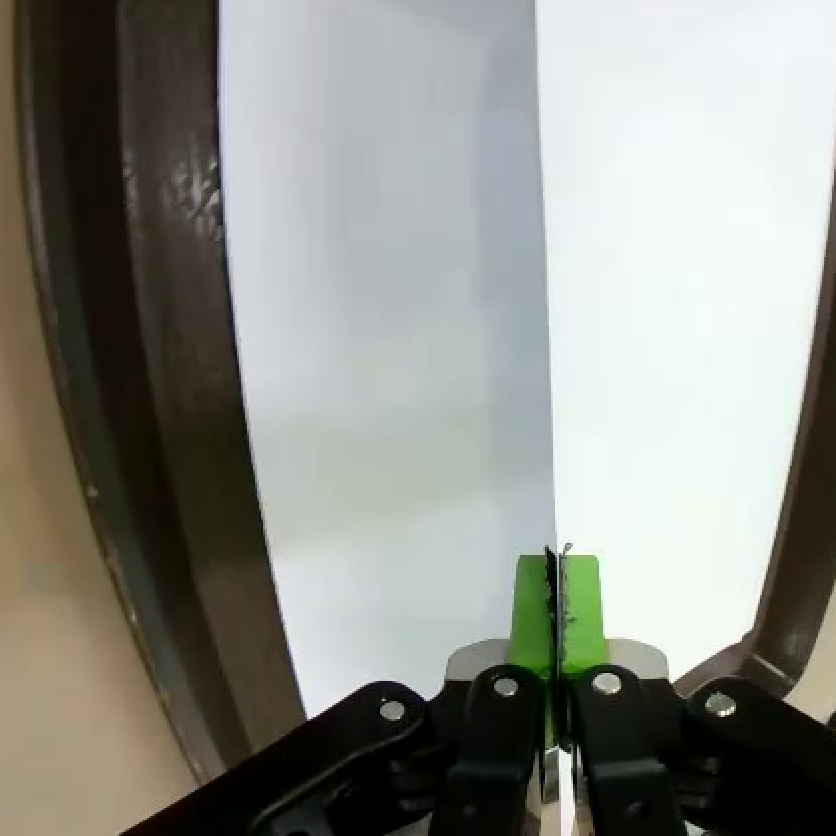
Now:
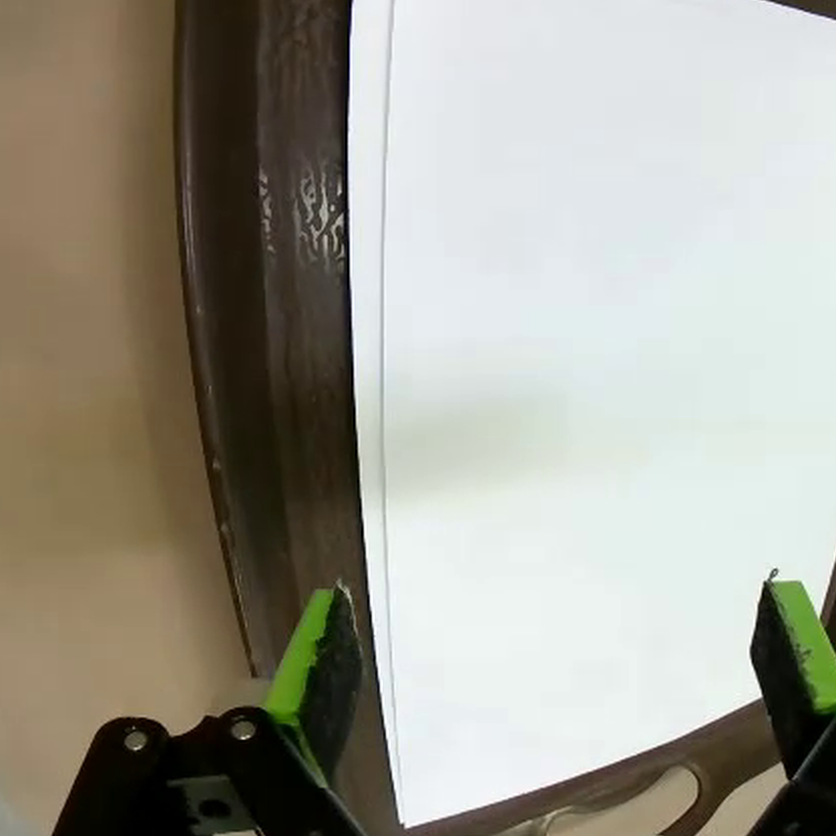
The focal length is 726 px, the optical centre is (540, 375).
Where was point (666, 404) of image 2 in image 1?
[592, 384]
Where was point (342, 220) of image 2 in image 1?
[217, 197]
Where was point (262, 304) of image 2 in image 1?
[132, 302]
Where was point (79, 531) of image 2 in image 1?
out of view
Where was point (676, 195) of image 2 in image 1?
[596, 154]
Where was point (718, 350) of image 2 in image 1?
[646, 322]
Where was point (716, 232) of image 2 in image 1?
[641, 193]
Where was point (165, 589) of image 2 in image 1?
[61, 626]
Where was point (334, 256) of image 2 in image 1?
[210, 239]
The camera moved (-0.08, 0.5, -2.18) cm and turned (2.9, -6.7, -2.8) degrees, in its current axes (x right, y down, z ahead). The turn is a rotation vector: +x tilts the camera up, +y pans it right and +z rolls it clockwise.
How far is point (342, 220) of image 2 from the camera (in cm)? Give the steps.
Same point in image 1: (217, 197)
Lens distortion: too large to triangulate
Depth ≈ 16.8 cm
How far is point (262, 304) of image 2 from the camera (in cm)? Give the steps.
Same point in image 1: (132, 302)
Lens distortion: too large to triangulate
Depth ≈ 16.4 cm
